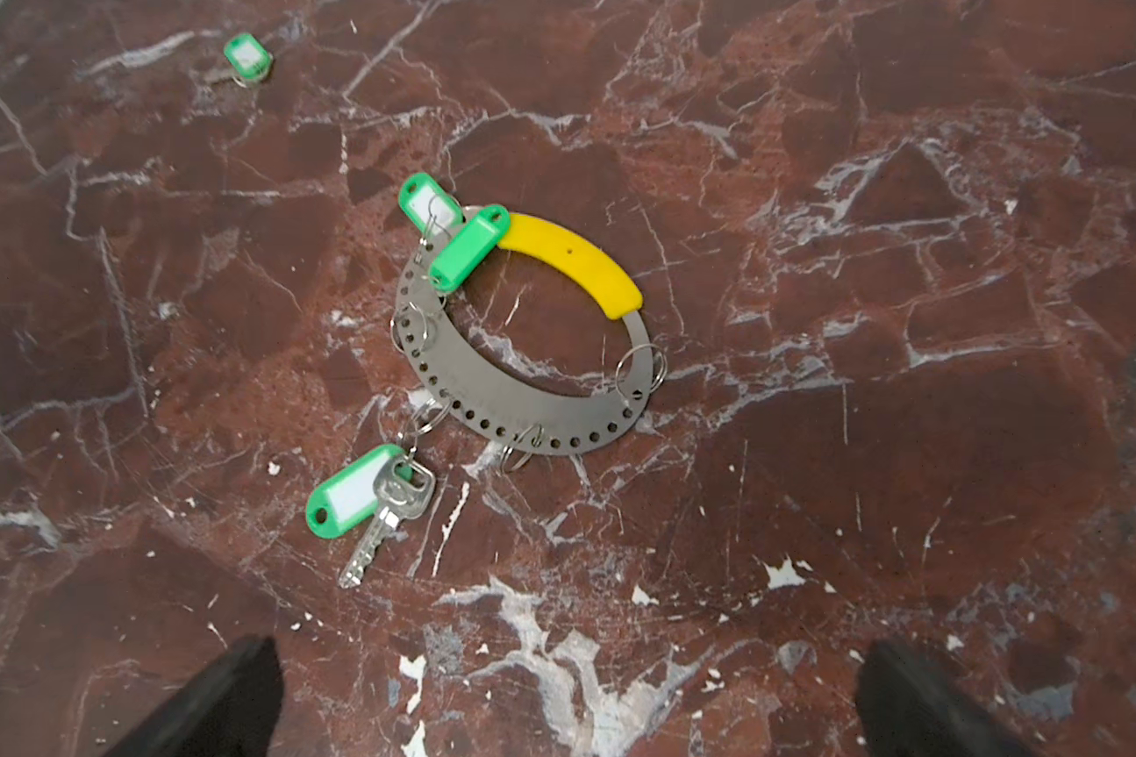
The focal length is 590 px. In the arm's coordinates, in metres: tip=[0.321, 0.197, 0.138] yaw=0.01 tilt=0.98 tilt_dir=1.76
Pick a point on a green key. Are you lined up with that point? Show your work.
Green key: at (480, 237)
Where the gripper would land if it went straight down: (648, 664)
Error right in the image ≈ -0.065 m
Error up in the image ≈ 0.168 m
Image right, in the arm's axes = (cos(yaw), sin(yaw)) = (cos(0.01), sin(0.01)) = (1.000, 0.010)
Image up, in the arm's axes = (-sin(yaw), cos(yaw)) = (-0.010, 1.000)
Move = error right × image right + error up × image up = -0.065 × (1.000, 0.010) + 0.168 × (-0.010, 1.000) = (-0.067, 0.167) m
Goal = tip + move = (0.321, 0.197) + (-0.067, 0.167) = (0.254, 0.364) m
Length of the move = √((-0.067)² + 0.167²) = 0.180 m
Lined up (within 0.02 m)? 0.180 ≥ 0.02, so no
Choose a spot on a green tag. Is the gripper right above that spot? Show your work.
Green tag: at (246, 53)
Where the gripper would land if it went straight down: (648, 664)
Error right in the image ≈ -0.243 m
Error up in the image ≈ 0.339 m
Image right, in the arm's axes = (cos(yaw), sin(yaw)) = (cos(0.01), sin(0.01)) = (1.000, 0.010)
Image up, in the arm's axes = (-sin(yaw), cos(yaw)) = (-0.010, 1.000)
Move = error right × image right + error up × image up = -0.243 × (1.000, 0.010) + 0.339 × (-0.010, 1.000) = (-0.246, 0.337) m
Goal = tip + move = (0.321, 0.197) + (-0.246, 0.337) = (0.075, 0.534) m
Length of the move = √((-0.246)² + 0.337²) = 0.417 m
Lined up (within 0.02 m)? 0.417 ≥ 0.02, so no
